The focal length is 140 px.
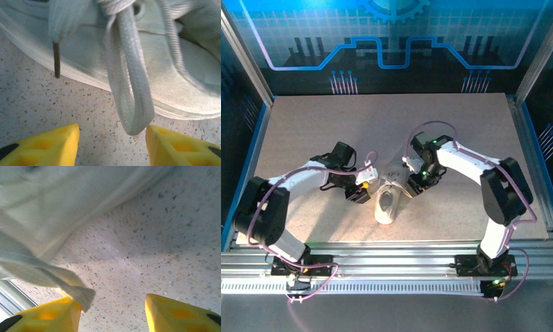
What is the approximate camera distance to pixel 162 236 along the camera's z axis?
116 millimetres

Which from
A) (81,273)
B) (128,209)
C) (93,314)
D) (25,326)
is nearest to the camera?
(25,326)

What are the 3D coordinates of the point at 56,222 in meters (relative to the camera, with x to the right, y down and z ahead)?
(-0.033, -0.016, 0.081)

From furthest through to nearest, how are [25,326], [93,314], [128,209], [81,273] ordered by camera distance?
1. [93,314]
2. [81,273]
3. [128,209]
4. [25,326]

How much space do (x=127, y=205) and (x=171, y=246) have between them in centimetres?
5.2

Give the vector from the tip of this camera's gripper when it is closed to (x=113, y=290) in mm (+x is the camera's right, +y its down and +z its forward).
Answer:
(1, 11, 62)

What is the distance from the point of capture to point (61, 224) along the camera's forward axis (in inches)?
3.28

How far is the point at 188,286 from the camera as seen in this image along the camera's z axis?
125 mm

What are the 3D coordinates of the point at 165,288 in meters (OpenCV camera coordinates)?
(0.053, 0.038, 0.133)

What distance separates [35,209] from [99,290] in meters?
0.12

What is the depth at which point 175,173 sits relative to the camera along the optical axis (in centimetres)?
9.7

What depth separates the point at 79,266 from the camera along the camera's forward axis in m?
0.16

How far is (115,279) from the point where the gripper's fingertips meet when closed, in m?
0.06

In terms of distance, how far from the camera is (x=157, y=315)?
0.07 m

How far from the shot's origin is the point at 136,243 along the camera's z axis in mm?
125

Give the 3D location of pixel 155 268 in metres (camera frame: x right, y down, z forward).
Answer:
(0.042, 0.017, 0.129)

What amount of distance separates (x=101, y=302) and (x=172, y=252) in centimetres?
10.4

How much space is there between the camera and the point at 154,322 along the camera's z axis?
7.5 centimetres

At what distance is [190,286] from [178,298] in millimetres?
18

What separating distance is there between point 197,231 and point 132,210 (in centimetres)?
5.4

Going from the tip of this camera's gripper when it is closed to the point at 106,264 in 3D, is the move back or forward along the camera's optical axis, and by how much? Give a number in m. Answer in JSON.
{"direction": "forward", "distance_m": 0.051}

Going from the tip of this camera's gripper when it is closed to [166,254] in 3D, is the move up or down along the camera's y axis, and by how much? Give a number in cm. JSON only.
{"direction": "up", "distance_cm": 3.0}

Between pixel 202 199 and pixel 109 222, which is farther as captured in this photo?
pixel 109 222

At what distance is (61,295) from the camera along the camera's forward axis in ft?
0.61

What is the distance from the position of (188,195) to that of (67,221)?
0.289 ft

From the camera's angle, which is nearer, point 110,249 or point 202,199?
point 202,199

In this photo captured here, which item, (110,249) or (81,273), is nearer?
(110,249)
